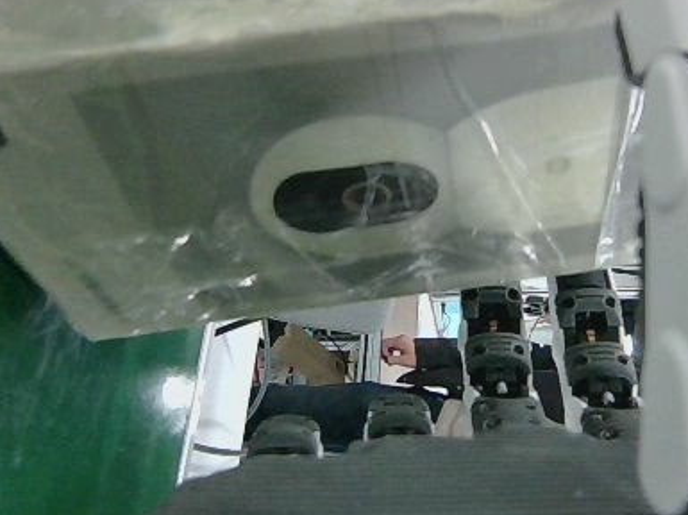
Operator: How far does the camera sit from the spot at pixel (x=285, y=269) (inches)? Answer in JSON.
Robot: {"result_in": 8.7}
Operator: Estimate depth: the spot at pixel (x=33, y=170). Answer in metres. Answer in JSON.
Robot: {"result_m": 0.189}
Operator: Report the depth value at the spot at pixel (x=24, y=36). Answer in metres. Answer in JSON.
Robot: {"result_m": 0.174}
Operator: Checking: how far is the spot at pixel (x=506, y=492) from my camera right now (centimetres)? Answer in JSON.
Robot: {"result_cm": 11.4}
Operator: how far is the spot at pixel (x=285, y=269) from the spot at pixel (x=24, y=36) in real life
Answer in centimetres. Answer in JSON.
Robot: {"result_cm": 8.4}
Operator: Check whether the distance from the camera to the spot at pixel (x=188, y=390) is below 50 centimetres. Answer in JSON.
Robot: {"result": true}
